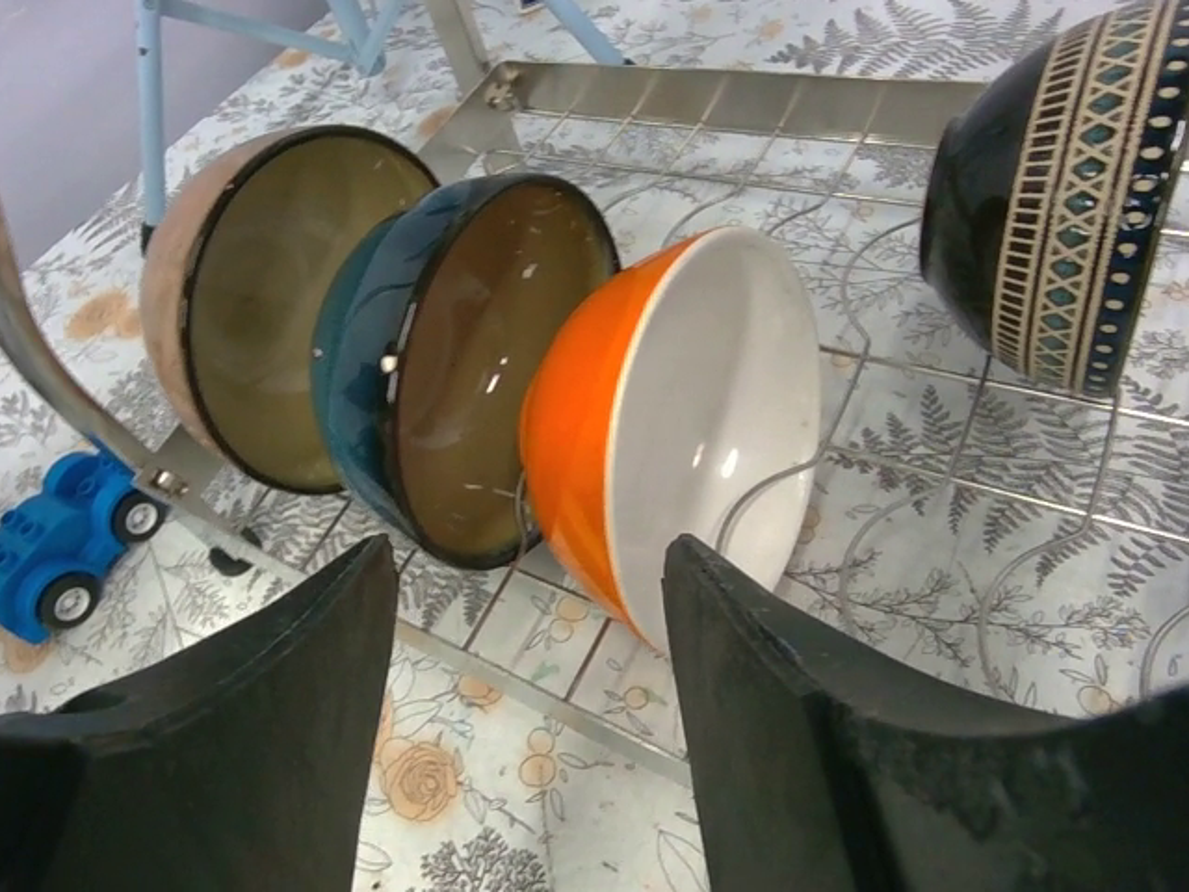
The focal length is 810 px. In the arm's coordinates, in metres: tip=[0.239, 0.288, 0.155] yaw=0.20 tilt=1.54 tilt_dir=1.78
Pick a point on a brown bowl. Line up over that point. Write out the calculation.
Brown bowl: pixel (279, 205)
Going straight down, the gripper lands at: (659, 782)
Gap right in the image: about -0.090 m
Gap up in the image: about 0.153 m
Image right, in the arm's axes = (cos(yaw), sin(yaw)) = (cos(0.20), sin(0.20)) = (0.980, 0.199)
Image up, in the arm's axes = (-sin(yaw), cos(yaw)) = (-0.199, 0.980)
Move = gap right * image right + gap up * image up = -0.090 * (0.980, 0.199) + 0.153 * (-0.199, 0.980) = (-0.119, 0.132) m
Target = tip + move = (0.239, 0.288) + (-0.119, 0.132) = (0.120, 0.420) m
Distance to move = sqrt((-0.119)^2 + 0.132^2) = 0.178 m
Already lined up (within 0.02 m)? 0.178 >= 0.02, so no
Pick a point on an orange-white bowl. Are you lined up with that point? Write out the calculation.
Orange-white bowl: pixel (673, 389)
Going straight down, the gripper lands at: (659, 782)
Gap right in the image: about 0.027 m
Gap up in the image: about 0.080 m
Image right, in the arm's axes = (cos(yaw), sin(yaw)) = (cos(0.20), sin(0.20)) = (0.980, 0.199)
Image up, in the arm's axes = (-sin(yaw), cos(yaw)) = (-0.199, 0.980)
Move = gap right * image right + gap up * image up = 0.027 * (0.980, 0.199) + 0.080 * (-0.199, 0.980) = (0.011, 0.084) m
Target = tip + move = (0.239, 0.288) + (0.011, 0.084) = (0.250, 0.372) m
Distance to move = sqrt(0.011^2 + 0.084^2) = 0.085 m
Lined up (within 0.02 m)? 0.085 >= 0.02, so no
